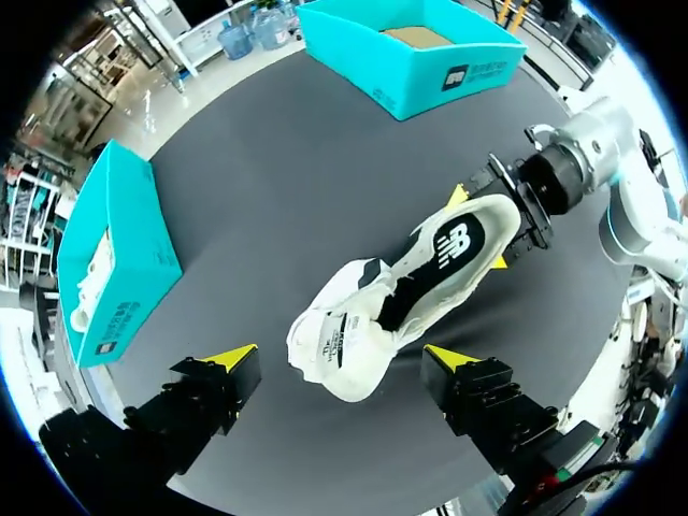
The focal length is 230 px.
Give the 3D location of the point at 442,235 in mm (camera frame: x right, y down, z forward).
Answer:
(116, -32, 244)

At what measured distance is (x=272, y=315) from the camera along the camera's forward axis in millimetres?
286

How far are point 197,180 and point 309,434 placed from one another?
45.2cm

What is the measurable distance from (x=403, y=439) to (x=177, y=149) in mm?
660

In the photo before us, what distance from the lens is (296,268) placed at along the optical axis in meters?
0.289

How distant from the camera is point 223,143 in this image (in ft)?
1.060

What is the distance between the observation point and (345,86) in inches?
12.47

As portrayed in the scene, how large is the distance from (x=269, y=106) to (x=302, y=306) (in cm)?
35.0

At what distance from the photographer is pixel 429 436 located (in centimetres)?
24.9

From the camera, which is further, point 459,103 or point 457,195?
point 459,103

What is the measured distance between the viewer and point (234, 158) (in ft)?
1.038

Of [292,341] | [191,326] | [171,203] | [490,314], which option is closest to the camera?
[292,341]

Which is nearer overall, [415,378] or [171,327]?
[415,378]

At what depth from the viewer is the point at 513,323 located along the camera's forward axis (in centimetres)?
25.7

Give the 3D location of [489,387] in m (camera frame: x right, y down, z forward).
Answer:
(0.055, 0.046, 0.062)

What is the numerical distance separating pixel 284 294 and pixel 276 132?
256 mm

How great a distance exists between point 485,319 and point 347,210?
24.3 cm

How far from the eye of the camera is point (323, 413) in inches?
10.50

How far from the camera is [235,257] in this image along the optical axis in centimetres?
29.8

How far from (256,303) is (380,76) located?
0.371 metres

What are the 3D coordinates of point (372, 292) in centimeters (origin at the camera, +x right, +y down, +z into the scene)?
(2.6, 2.5, 19.0)

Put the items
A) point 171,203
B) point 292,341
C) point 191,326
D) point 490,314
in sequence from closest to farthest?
1. point 292,341
2. point 490,314
3. point 191,326
4. point 171,203

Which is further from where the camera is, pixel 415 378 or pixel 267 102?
pixel 267 102
